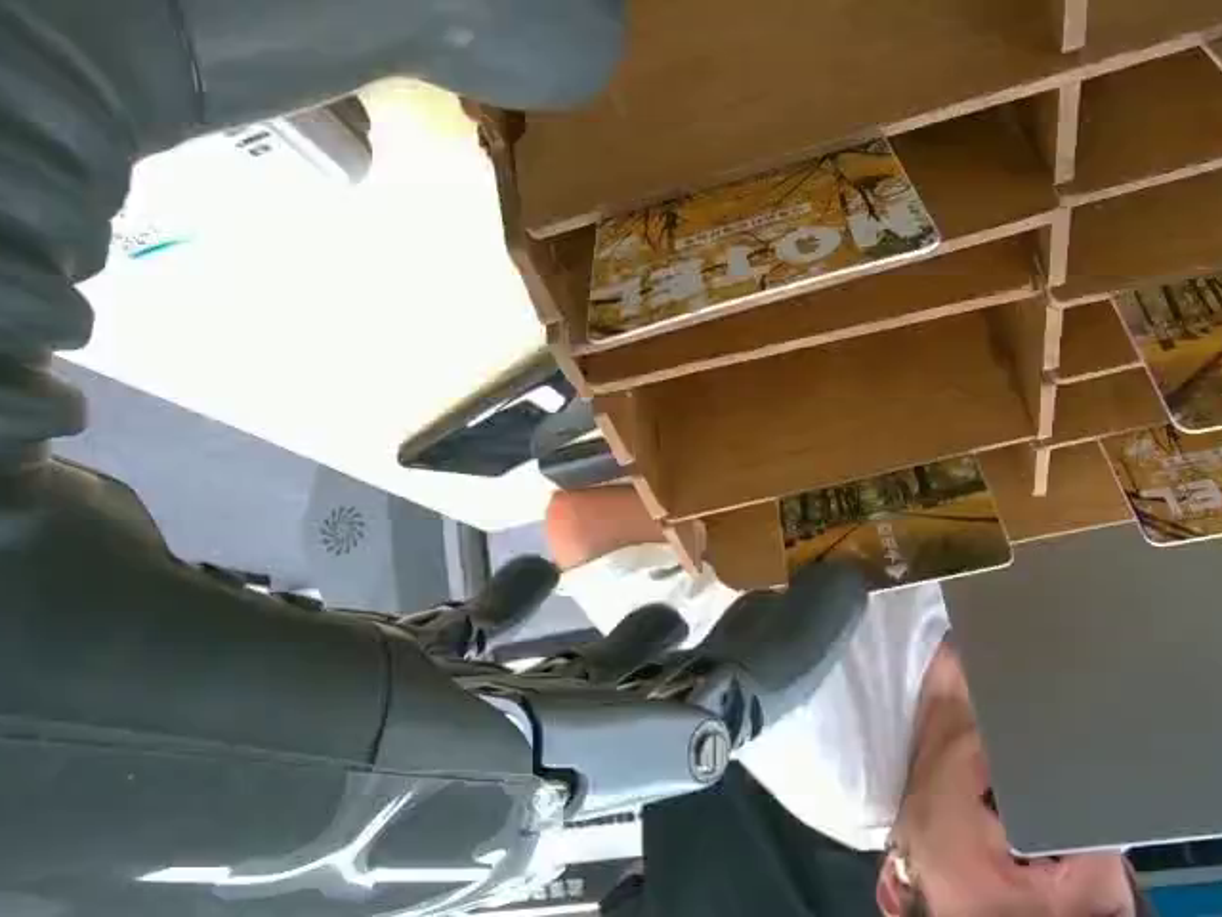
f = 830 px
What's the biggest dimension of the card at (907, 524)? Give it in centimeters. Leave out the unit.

5.4

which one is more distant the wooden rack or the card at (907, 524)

card

